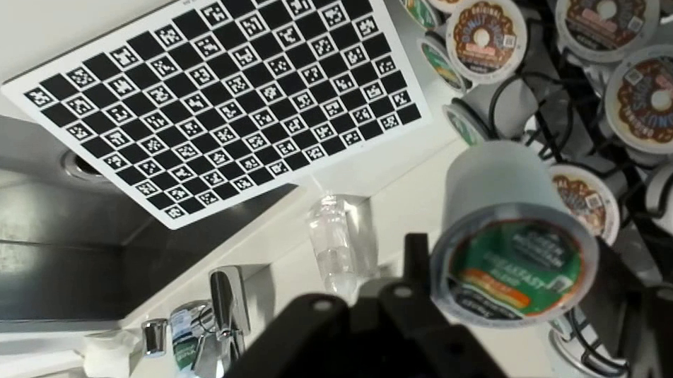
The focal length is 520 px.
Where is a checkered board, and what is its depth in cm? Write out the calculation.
Position in the image: (226, 97)
Edges: (83, 153), (389, 21)
Span in the image = √((389 - 83)² + (153 - 21)²) = 333 px
Actual span ≈ 28.8 cm
Depth = focal length · actual span / span in the image = 520 · 28.8 / 333 = 45.0 cm
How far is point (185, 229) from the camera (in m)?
0.897
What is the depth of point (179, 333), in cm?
88.7
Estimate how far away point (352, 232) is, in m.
0.742
